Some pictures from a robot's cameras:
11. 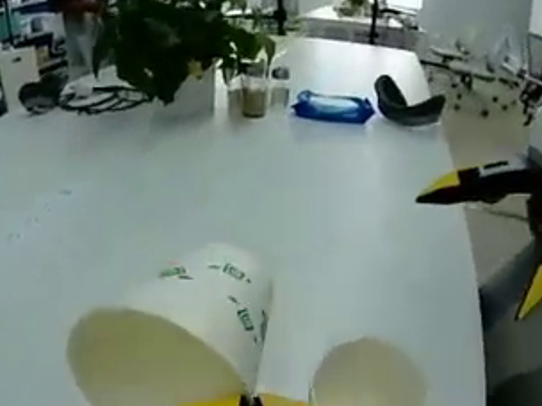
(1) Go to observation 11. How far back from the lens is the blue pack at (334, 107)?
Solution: 0.797 m
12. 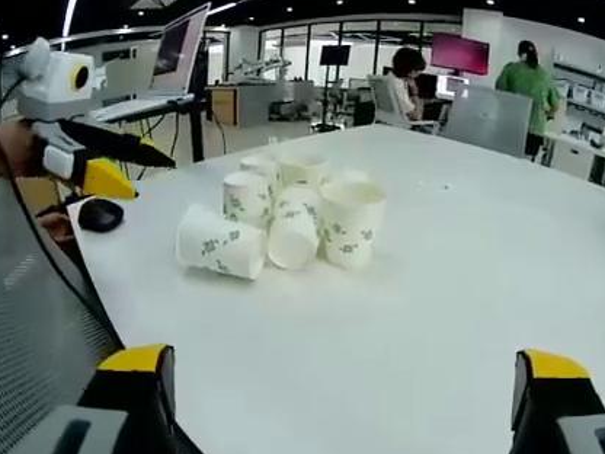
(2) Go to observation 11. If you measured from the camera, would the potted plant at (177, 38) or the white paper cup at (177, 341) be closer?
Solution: The white paper cup
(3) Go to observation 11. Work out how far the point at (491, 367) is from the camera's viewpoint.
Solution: 0.334 m
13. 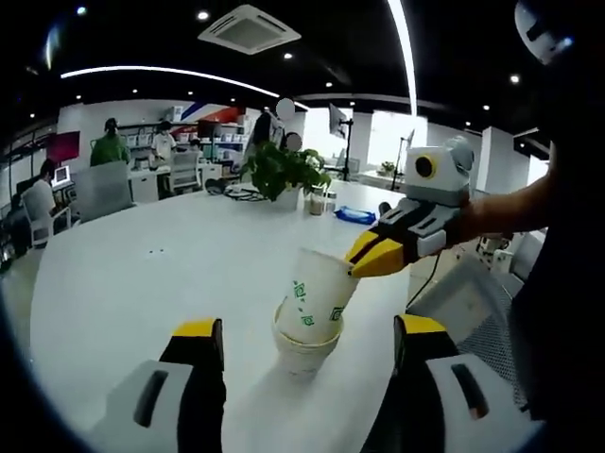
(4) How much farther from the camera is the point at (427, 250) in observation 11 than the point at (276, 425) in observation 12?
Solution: 0.237 m
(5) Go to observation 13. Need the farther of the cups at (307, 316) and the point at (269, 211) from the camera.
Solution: The point at (269, 211)
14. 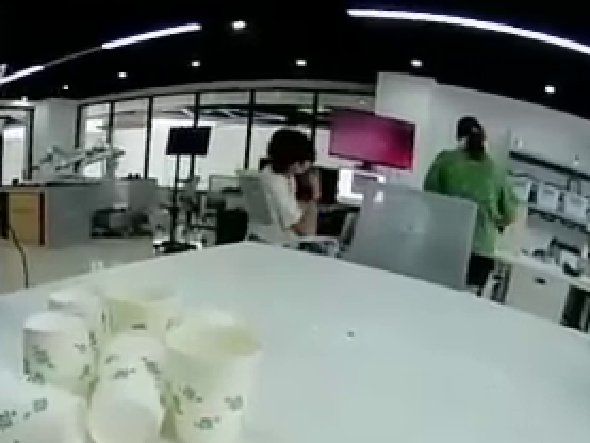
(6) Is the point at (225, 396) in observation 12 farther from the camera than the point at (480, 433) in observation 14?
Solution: No
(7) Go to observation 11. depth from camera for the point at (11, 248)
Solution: 0.416 m
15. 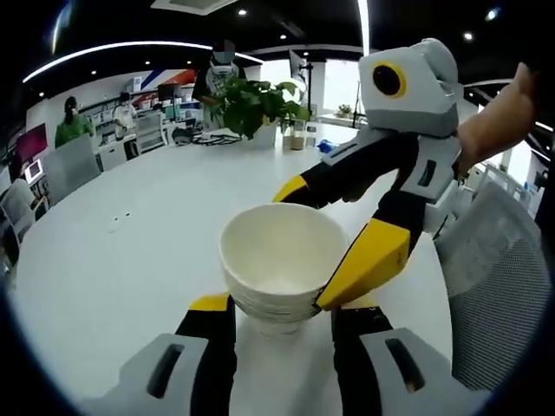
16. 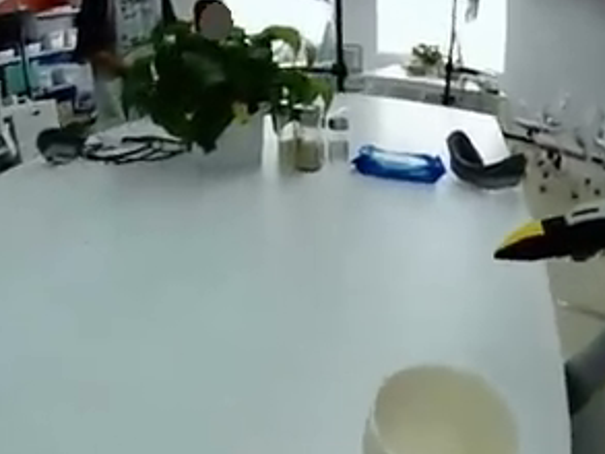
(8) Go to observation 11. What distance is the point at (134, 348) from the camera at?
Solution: 0.109 m
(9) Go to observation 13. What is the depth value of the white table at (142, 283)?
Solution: 0.312 m
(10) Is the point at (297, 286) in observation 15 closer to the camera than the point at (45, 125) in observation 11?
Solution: Yes
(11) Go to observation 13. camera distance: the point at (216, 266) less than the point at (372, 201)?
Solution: Yes
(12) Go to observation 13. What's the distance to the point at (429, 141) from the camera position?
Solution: 4.281 m
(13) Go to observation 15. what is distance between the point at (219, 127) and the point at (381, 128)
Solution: 1.367 m
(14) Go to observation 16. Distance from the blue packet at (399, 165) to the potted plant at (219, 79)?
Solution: 0.355 m
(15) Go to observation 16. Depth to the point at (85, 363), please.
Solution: 0.333 m
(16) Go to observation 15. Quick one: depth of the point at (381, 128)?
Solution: 0.125 m
